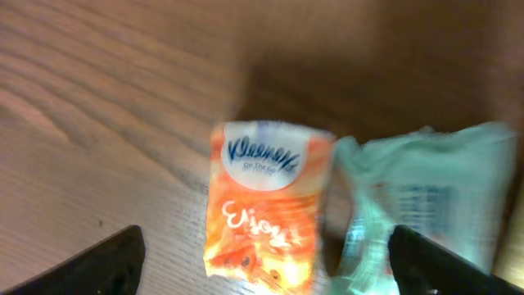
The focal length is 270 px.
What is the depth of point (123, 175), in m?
0.150
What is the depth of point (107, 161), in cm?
15.0
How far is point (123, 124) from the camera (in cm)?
14.6
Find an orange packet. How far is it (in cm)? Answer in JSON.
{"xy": [270, 155], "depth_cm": 10.6}
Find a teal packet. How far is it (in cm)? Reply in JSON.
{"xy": [461, 167], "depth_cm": 11.3}
